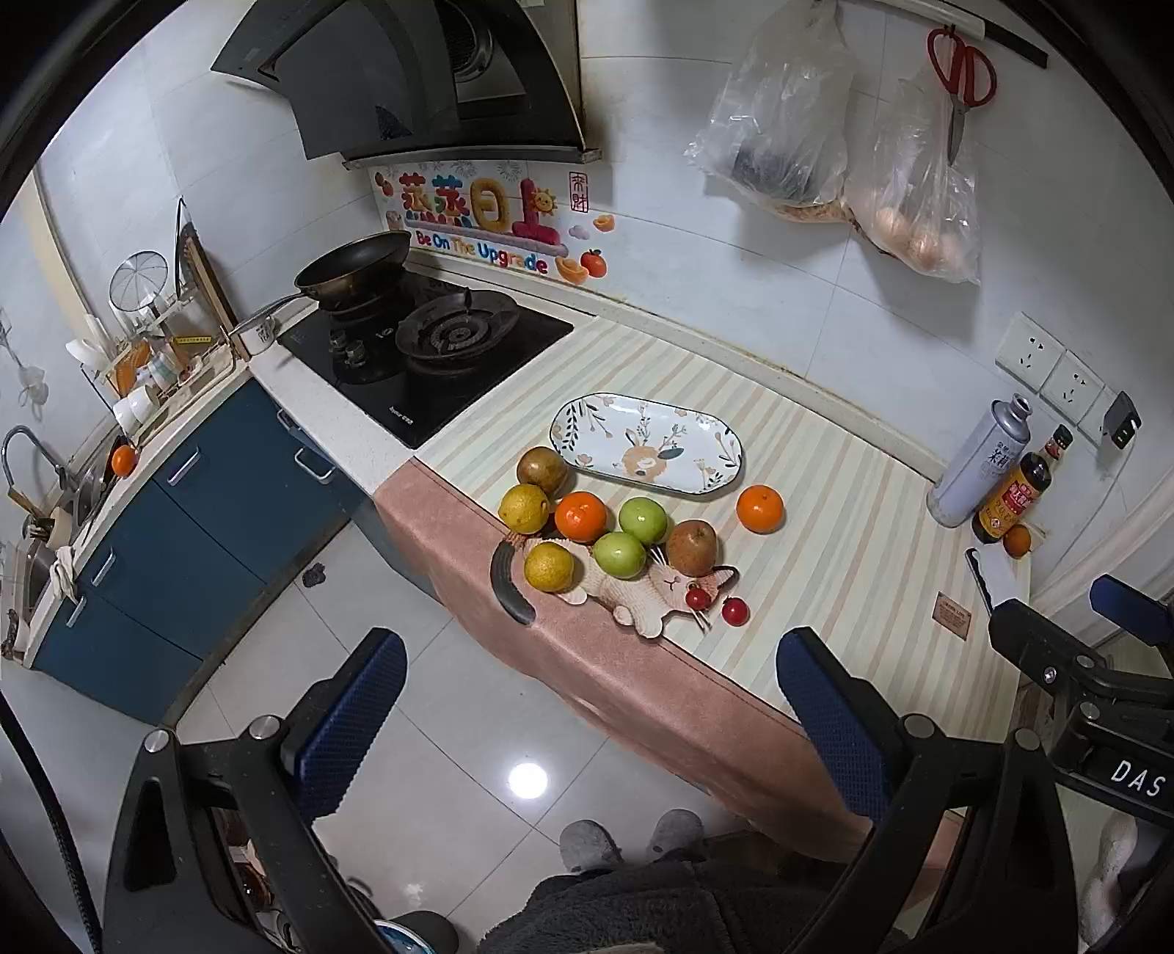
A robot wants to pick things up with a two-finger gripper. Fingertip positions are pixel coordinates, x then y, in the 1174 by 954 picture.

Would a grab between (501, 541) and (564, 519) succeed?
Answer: No

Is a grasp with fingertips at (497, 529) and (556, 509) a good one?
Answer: Yes

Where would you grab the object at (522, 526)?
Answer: [[493, 522], [556, 506]]

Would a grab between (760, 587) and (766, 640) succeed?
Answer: No

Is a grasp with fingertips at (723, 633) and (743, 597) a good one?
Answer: Yes

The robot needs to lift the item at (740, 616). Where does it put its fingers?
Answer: [[714, 601], [753, 627]]

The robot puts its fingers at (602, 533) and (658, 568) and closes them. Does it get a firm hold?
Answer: Yes

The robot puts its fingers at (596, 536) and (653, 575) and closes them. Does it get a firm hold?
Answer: Yes

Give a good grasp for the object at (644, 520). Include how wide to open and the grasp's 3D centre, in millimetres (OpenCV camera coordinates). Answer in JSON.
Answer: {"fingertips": [[616, 514], [649, 571]], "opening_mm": 90, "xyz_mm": [52, 53, 553]}

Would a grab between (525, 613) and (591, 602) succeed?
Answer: No

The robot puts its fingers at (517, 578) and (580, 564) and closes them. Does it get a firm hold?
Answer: Yes

